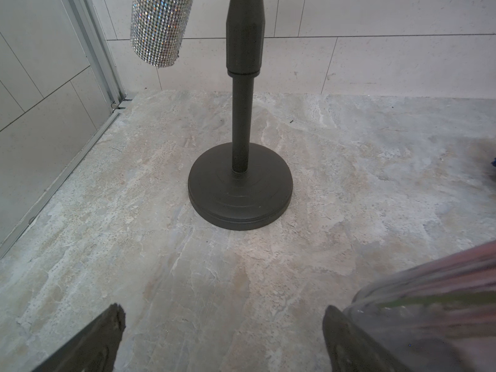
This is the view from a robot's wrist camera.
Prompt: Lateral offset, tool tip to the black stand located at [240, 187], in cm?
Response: Right: 1.6 cm.

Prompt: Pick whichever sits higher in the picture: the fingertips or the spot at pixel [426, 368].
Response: The fingertips.

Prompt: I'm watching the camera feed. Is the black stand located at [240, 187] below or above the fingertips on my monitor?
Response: Above.

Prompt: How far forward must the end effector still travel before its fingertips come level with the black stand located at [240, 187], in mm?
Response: Roughly 128 mm.

